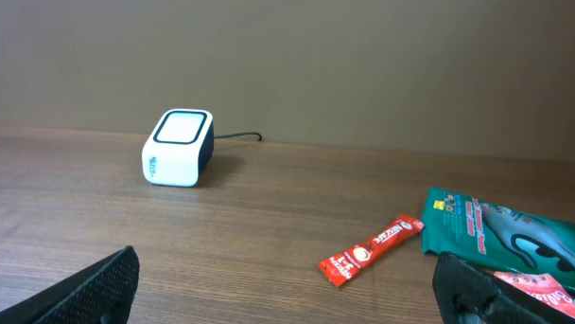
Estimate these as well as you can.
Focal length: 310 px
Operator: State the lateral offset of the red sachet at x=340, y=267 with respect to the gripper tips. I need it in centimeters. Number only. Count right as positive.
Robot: 5.7
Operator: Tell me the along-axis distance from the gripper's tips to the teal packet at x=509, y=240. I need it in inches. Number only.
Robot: 8.5
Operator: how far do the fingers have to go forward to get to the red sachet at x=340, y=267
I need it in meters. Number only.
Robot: 0.178
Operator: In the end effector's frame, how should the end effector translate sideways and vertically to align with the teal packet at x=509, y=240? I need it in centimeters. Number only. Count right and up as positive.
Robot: [26.2, -17.3]
